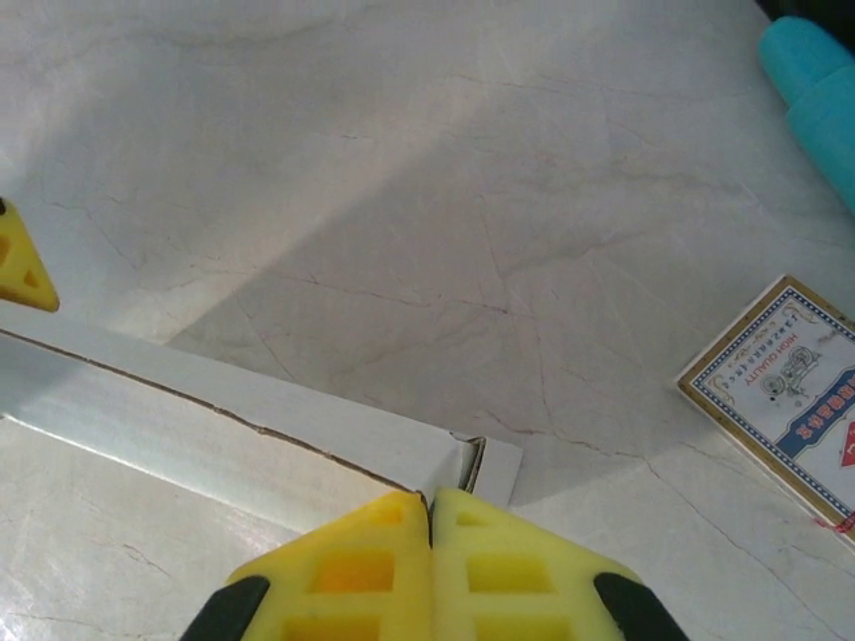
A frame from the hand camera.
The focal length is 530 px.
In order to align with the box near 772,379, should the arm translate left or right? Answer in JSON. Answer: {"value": "right"}
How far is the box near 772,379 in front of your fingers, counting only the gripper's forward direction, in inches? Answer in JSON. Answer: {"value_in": 4}
